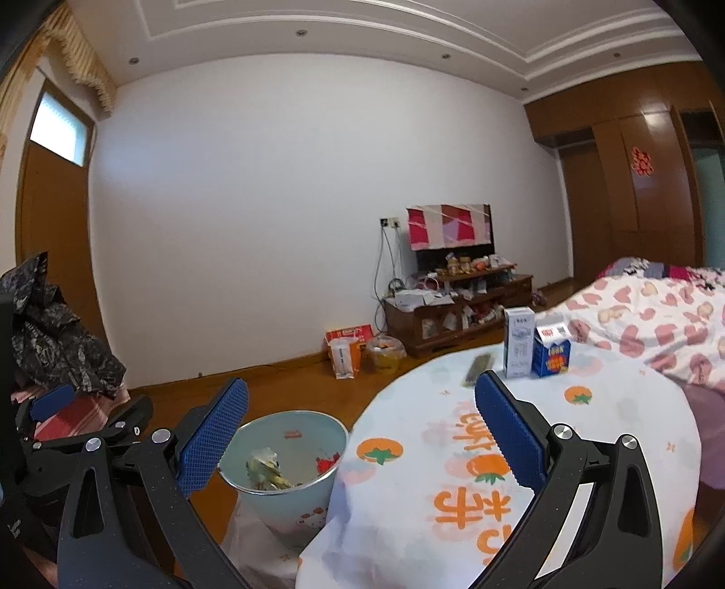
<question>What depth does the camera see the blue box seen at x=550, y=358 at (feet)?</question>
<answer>1.4 feet</answer>
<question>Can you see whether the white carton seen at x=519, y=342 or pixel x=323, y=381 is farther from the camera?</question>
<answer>pixel x=323, y=381</answer>
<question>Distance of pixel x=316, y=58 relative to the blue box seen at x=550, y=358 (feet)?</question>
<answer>9.4 feet</answer>
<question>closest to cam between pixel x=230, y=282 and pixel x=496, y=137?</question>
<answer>pixel x=230, y=282</answer>
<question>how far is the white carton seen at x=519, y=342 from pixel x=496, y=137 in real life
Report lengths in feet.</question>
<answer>10.8 feet</answer>
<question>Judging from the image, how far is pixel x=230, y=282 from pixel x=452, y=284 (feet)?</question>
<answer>5.6 feet</answer>
